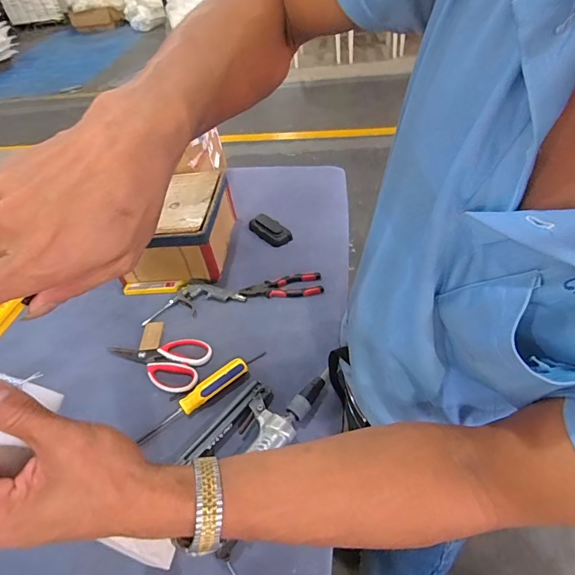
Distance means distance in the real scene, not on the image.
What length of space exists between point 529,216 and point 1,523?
31.8 centimetres

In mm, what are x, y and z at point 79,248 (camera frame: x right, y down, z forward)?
(-109, -20, 208)

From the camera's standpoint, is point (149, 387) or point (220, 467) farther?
point (149, 387)

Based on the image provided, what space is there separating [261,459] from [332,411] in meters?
0.34

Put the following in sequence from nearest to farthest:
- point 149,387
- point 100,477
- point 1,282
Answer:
point 1,282
point 100,477
point 149,387

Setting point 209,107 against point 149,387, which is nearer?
point 209,107

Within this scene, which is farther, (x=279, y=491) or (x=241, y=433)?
(x=241, y=433)

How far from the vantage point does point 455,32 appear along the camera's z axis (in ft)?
0.78

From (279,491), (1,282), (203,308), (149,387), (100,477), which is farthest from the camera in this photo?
(203,308)

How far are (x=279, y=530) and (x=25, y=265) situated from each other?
0.708 ft

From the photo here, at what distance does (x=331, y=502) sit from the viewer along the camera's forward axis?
0.26 metres

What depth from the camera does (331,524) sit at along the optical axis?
0.837 ft

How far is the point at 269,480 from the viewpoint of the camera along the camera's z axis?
0.26 meters

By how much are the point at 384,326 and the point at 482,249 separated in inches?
5.65

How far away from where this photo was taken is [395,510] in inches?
10.02

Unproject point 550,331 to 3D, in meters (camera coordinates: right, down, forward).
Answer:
(0.152, 0.025, 0.229)

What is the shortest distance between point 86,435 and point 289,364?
0.44 m

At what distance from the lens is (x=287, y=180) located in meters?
1.08

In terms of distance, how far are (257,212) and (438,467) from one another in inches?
31.08

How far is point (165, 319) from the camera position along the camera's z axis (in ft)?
2.44

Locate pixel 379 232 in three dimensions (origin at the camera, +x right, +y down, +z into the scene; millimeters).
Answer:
(87, -52, 373)

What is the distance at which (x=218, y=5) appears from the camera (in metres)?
0.30

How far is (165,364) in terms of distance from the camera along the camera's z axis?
66.7 cm
